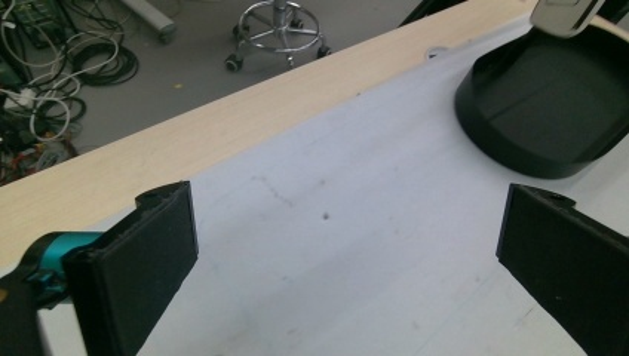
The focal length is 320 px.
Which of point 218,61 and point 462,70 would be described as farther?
point 218,61

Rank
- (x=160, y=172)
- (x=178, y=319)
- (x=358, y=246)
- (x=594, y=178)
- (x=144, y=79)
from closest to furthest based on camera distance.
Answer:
(x=178, y=319), (x=358, y=246), (x=160, y=172), (x=594, y=178), (x=144, y=79)

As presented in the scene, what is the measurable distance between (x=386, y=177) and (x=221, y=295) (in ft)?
0.548

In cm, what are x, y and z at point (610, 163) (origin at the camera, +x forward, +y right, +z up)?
(33.5, 31.0, 1.5)

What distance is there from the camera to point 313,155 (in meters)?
0.294

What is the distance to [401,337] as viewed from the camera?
0.220 metres

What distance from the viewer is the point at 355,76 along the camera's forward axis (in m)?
0.389

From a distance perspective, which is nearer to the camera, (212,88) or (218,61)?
(212,88)

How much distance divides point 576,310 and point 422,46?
43.0cm

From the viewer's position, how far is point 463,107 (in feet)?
1.083

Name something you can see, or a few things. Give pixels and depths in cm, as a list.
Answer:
- tray [545,111]: 36.6 cm

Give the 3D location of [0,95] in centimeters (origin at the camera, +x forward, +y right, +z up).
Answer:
(102.4, -100.4, 26.3)

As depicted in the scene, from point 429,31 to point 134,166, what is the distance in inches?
16.54

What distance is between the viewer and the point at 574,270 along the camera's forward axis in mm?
73

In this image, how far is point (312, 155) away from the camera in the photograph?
11.54 inches

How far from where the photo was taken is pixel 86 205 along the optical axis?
0.851ft

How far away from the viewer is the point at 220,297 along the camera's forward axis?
22.0 centimetres

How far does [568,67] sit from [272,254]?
1.491 ft
